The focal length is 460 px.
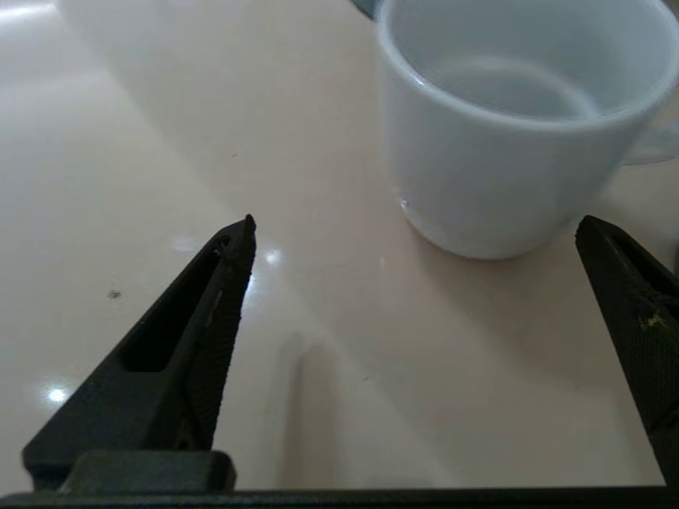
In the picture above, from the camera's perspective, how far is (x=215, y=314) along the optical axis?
0.096 m

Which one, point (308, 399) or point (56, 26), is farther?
point (56, 26)

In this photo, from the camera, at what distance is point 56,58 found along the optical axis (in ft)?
0.850

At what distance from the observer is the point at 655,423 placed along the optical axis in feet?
0.273

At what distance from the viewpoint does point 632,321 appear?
0.300 feet

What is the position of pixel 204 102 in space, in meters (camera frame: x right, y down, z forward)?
(-0.065, -0.074, 0.229)

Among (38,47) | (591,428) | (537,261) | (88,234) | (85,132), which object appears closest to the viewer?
(591,428)

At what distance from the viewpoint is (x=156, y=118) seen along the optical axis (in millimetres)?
226

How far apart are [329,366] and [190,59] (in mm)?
184

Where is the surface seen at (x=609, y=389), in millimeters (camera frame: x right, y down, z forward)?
(86, 43, 137)

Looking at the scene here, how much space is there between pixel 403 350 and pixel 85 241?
0.437 feet

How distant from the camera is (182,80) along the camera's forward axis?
0.786ft

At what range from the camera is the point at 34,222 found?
20.0 centimetres

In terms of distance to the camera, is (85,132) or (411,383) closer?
(411,383)

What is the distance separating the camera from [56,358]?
0.546 ft

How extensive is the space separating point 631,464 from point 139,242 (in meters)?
0.188

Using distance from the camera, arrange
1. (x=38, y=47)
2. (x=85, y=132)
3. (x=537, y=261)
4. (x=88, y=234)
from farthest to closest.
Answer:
(x=38, y=47) → (x=85, y=132) → (x=88, y=234) → (x=537, y=261)

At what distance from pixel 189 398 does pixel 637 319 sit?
0.089 metres

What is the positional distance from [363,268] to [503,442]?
0.246 ft

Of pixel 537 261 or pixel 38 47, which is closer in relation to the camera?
pixel 537 261

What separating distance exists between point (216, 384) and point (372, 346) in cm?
7.0

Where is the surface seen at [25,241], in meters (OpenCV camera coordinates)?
(-0.125, -0.005, 0.195)

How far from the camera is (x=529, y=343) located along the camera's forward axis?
0.487ft
